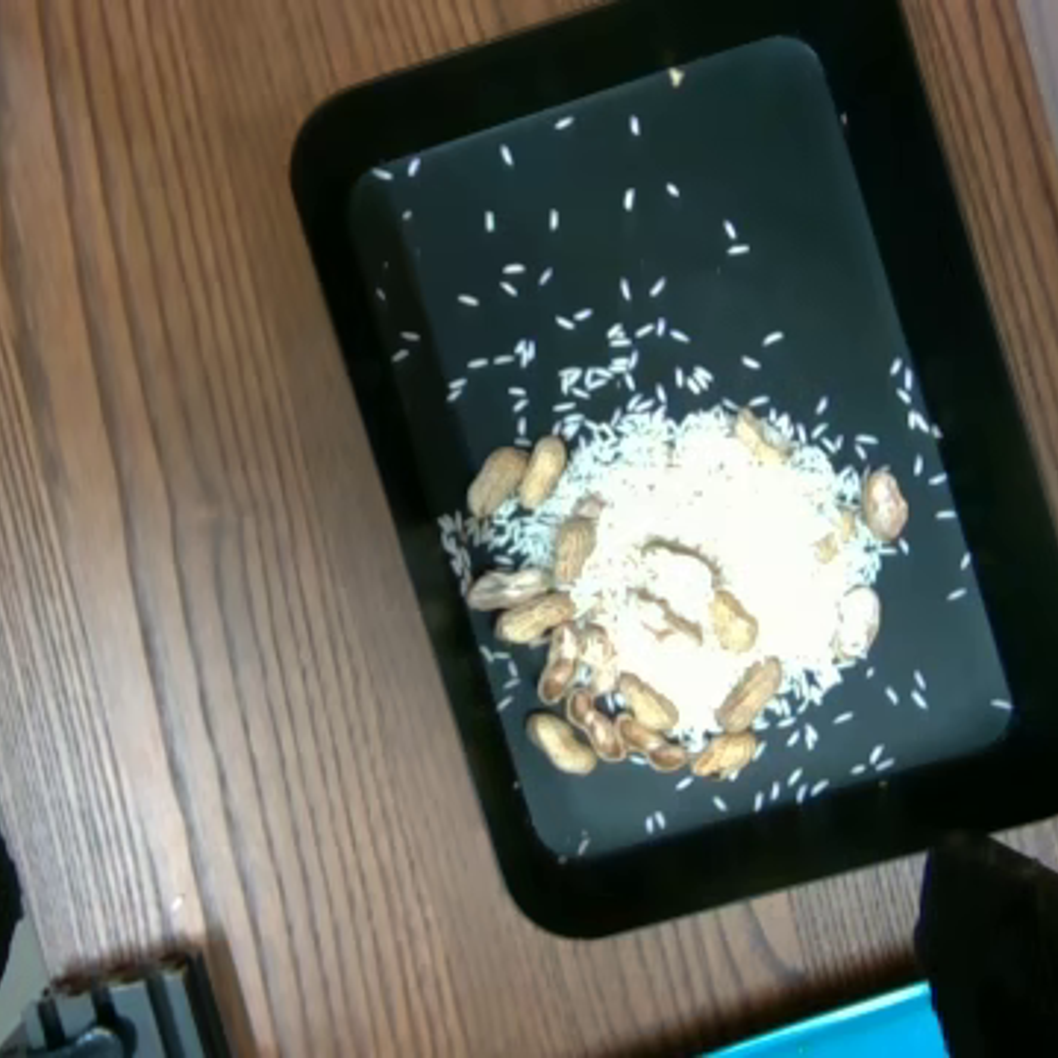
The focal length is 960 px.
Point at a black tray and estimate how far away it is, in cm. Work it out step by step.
Location: (1000, 765)
Edge pixels: (404, 538), (1001, 359)
Apparent span = sqrt((1001 - 404)^2 + (538 - 359)^2) = 623 px
Physical span ≈ 19.2 cm
Depth = focal length * physical span / apparent span = 960 * 19.2 / 623 = 29.6 cm
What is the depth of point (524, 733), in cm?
32.8
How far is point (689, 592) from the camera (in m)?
0.308
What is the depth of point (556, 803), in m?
0.329
